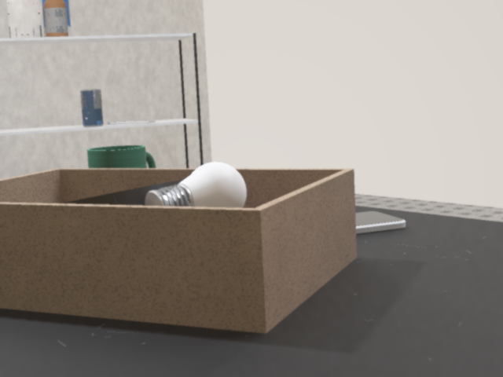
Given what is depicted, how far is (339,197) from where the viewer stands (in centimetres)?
59.0

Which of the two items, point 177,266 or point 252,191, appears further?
point 252,191

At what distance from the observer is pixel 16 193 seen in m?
0.683

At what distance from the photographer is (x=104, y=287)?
0.498m

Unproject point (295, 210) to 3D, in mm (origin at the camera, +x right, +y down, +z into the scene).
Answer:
(29, 14, 500)

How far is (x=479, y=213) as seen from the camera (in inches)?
210.92

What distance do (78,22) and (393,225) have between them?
4026 mm

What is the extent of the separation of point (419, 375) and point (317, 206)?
184 millimetres

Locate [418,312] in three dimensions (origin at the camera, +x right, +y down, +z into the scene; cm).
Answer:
(10.6, 7.9, 48.2)

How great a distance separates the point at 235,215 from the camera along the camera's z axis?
452mm

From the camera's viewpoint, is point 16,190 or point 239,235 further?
point 16,190

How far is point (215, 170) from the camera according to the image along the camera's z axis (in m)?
0.556

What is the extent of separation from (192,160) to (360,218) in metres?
4.930

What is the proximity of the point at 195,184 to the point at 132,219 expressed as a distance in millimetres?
78

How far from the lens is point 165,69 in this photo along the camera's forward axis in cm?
530.8

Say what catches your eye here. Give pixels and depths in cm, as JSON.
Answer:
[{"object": "bulb", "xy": [203, 189], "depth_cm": 54.7}]

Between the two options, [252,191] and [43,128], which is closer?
[252,191]

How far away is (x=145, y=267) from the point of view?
19.01 inches
